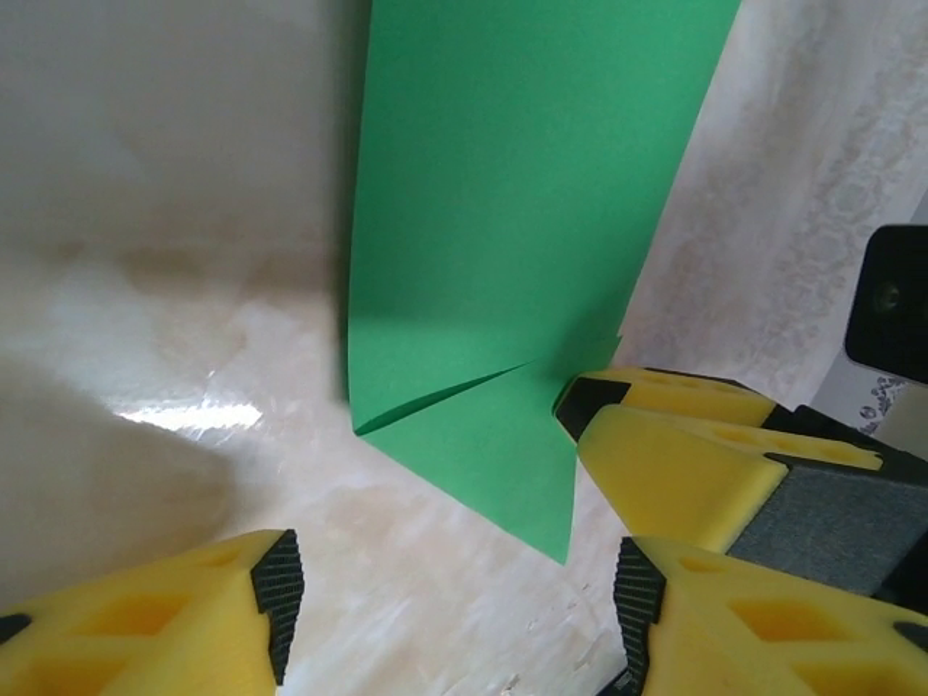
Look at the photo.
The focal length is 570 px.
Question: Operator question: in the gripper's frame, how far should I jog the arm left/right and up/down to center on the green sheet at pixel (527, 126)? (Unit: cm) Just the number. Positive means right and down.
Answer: [+1.2, -6.3]

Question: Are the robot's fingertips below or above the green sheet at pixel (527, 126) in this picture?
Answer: below

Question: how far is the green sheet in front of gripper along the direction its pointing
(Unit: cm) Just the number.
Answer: 4.4

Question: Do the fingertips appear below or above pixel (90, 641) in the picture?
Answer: above

